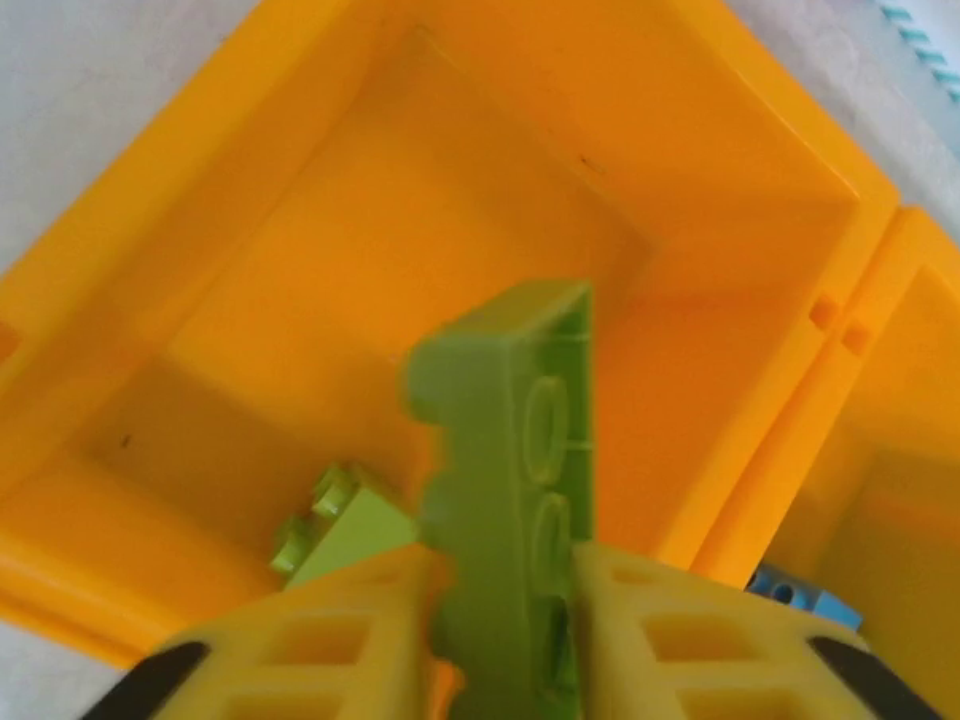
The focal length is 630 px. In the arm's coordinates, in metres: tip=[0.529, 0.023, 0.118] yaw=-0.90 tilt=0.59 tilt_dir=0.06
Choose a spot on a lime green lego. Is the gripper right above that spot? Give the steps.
Lime green lego: at (510, 483)
Spot straight below the gripper: (505, 576)
Offset right in the image ≈ -0.009 m
Offset up in the image ≈ 0.020 m
Image right, in the arm's axes = (cos(yaw), sin(yaw)) = (cos(-0.90), sin(-0.90)) = (0.622, -0.783)
Image up, in the arm's axes = (-sin(yaw), cos(yaw)) = (0.783, 0.622)
Move = offset right × image right + offset up × image up = -0.009 × (0.622, -0.783) + 0.020 × (0.783, 0.622) = (0.010, 0.019) m
Goal = tip + move = (0.529, 0.023) + (0.010, 0.019) = (0.539, 0.042) m
Length of the move = √(0.010² + 0.019²) = 0.021 m
Lined up (within 0.02 m)? 0.021 ≥ 0.02, so no
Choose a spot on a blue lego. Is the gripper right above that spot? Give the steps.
Blue lego: at (788, 591)
Spot straight below the gripper: (505, 576)
Offset right in the image ≈ 0.119 m
Offset up in the image ≈ -0.042 m
Image right, in the arm's axes = (cos(yaw), sin(yaw)) = (cos(-0.90), sin(-0.90)) = (0.622, -0.783)
Image up, in the arm's axes = (-sin(yaw), cos(yaw)) = (0.783, 0.622)
Move = offset right × image right + offset up × image up = 0.119 × (0.622, -0.783) + (-0.042) × (0.783, 0.622) = (0.041, -0.119) m
Goal = tip + move = (0.529, 0.023) + (0.041, -0.119) = (0.570, -0.096) m
Length of the move = √(0.041² + (-0.119)²) = 0.126 m
Lined up (within 0.02 m)? 0.126 ≥ 0.02, so no
